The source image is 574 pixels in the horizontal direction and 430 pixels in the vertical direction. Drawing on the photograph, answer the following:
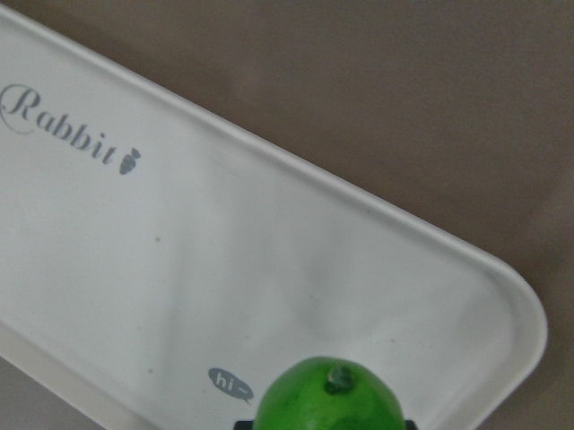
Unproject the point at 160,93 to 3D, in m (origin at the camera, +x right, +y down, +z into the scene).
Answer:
(-0.054, -0.051, 0.175)

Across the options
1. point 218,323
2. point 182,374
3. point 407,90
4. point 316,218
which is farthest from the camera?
point 182,374

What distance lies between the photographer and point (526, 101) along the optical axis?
5.56 inches

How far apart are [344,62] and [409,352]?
0.422ft

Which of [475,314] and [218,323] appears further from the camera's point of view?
[218,323]

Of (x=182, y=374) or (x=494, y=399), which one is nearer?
(x=494, y=399)

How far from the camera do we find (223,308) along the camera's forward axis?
0.22 metres

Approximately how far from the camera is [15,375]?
30.5cm

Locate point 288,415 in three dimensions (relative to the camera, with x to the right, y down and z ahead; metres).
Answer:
(0.000, 0.056, 0.115)

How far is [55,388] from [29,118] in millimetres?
181

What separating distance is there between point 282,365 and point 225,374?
0.122ft

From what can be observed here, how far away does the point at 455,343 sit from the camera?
179mm

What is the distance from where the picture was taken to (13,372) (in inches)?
11.95

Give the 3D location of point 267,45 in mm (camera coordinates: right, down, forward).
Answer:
(-8, -67, 164)

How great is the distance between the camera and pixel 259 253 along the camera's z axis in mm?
197

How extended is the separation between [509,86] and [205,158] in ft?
0.41

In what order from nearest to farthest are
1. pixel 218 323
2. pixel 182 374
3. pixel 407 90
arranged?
1. pixel 407 90
2. pixel 218 323
3. pixel 182 374

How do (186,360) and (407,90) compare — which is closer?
(407,90)

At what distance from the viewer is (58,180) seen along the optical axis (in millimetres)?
222

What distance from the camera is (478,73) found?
5.64 inches

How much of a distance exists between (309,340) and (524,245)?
0.10m

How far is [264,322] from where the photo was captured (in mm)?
210

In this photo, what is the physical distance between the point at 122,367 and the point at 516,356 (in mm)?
220
